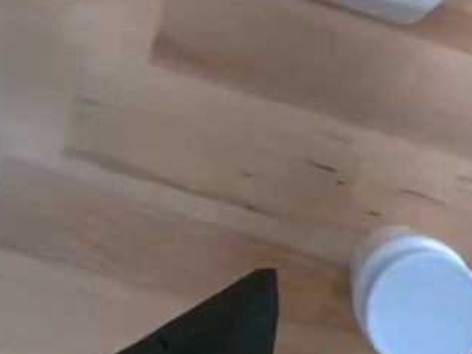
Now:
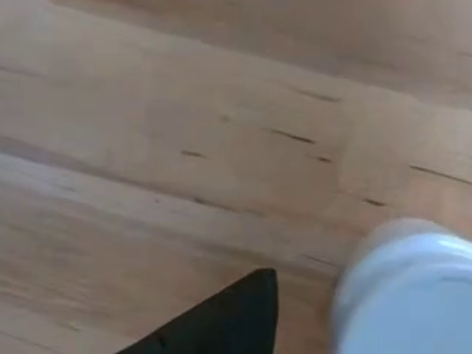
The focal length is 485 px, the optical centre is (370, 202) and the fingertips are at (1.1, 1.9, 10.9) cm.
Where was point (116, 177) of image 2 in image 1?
[189, 190]
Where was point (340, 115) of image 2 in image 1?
[354, 152]
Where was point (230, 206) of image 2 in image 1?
[272, 212]
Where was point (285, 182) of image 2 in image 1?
[312, 197]
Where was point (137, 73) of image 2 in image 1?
[207, 115]
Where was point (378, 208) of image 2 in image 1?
[377, 217]
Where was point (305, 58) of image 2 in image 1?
[330, 111]
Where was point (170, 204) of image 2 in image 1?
[228, 210]
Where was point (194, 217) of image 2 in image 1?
[245, 219]
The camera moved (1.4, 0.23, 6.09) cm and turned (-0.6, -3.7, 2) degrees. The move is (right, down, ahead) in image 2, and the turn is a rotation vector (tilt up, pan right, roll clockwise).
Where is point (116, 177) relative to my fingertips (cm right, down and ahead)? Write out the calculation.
Same point in image 1: (189, 190)
Lens distortion: small
Corrected for the turn = (189, 190) rotated by (0.6, 3.7, -2) degrees = (223, 191)
Shift in x = 223 - 116 = 107 px
Pixels from centre = 223 - 370 = -147 px
Depth = (focal length · move right - pixels from centre · move ahead) / shift = (485 · 1.4 - (-147) · 6.09) / 107 = (679 - (-895.23)) / 107 = 1574.23 / 107 = 14.7 cm
Right of the camera = (x - centre x) · depth / focal length = (116 - 370) · 14.7 / 485 = -7.7 cm
Down from the camera = (y - centre y) · depth / focal length = (177 - 202) · 14.7 / 485 = -0.8 cm
Offset = (right, down, depth) - fingertips = (-7.7, -0.8, 14.7) - (1.1, 1.9, 10.9) = (-8.8, -2.7, 3.8) cm
Is that point where the fingertips would close? no
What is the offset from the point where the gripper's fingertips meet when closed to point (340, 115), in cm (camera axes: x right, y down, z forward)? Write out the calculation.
Same point in image 1: (354, 152)
Lens distortion: small
Corrected for the turn = (354, 152) rotated by (0.6, 3.7, -2) degrees = (383, 147)
Shift in x = 383 - 340 = 43 px
Pixels from centre = 383 - 370 = 13 px
Depth = (focal length · move right - pixels from centre · move ahead) / shift = (485 · 1.4 - 13 · 6.09) / 43 = (679 - 79.17) / 43 = 599.83 / 43 = 13.9 cm
Right of the camera = (x - centre x) · depth / focal length = (340 - 370) · 13.9 / 485 = -0.9 cm
Down from the camera = (y - centre y) · depth / focal length = (115 - 202) · 13.9 / 485 = -2.5 cm
Offset = (right, down, depth) - fingertips = (-0.9, -2.5, 13.9) - (1.1, 1.9, 10.9) = (-2.0, -4.4, 3.0) cm
Is that point where the fingertips would close? no
